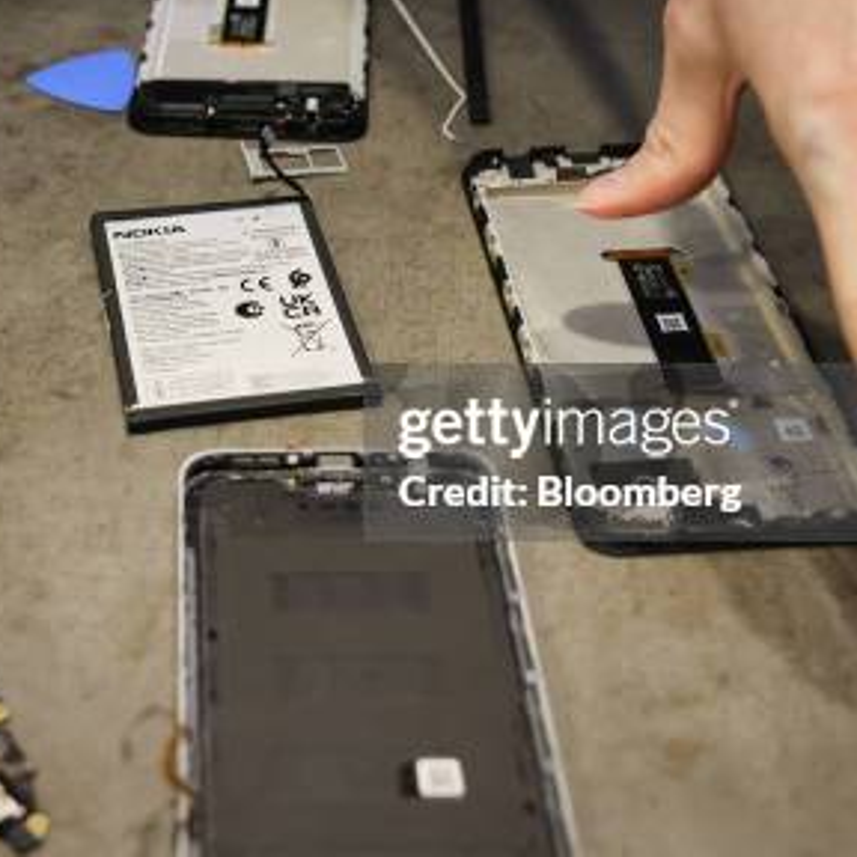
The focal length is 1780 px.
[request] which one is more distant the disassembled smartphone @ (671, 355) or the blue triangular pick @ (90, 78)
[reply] The blue triangular pick
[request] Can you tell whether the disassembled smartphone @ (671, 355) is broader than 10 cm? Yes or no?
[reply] No
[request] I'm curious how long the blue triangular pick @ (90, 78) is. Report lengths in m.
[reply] 0.035 m
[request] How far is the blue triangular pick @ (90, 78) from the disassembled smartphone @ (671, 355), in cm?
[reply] 21.7 cm
